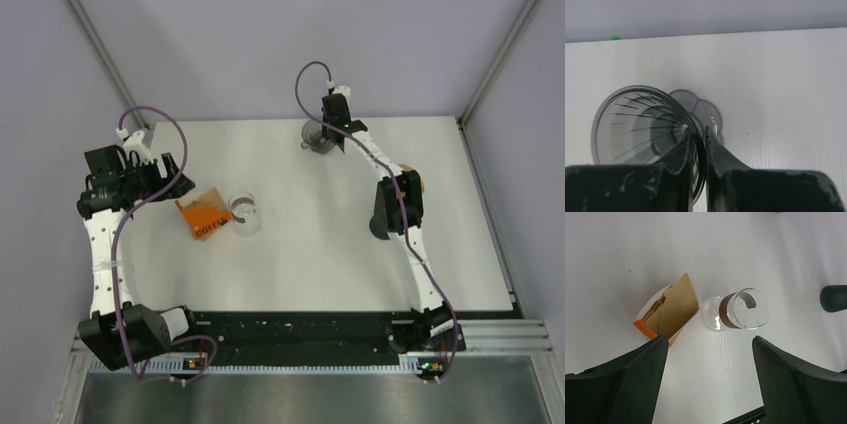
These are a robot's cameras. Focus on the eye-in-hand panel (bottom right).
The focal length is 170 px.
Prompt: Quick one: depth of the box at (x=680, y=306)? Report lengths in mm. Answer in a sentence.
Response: The camera is separated from the box at (x=680, y=306) by 335 millimetres.

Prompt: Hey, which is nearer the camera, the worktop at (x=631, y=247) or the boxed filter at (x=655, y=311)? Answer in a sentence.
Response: Weighing the worktop at (x=631, y=247) against the boxed filter at (x=655, y=311) for camera distance, the nearer is the boxed filter.

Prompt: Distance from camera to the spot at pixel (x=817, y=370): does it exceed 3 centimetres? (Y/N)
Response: Y

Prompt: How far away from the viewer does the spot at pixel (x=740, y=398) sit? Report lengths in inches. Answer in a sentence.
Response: From the lens, the spot at pixel (x=740, y=398) is about 17.1 inches away.

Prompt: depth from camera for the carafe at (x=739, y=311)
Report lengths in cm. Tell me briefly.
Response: The depth of the carafe at (x=739, y=311) is 31.1 centimetres.

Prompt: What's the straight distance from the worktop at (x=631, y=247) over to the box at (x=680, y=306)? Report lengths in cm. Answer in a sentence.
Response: The Euclidean distance from the worktop at (x=631, y=247) to the box at (x=680, y=306) measures 16.4 centimetres.

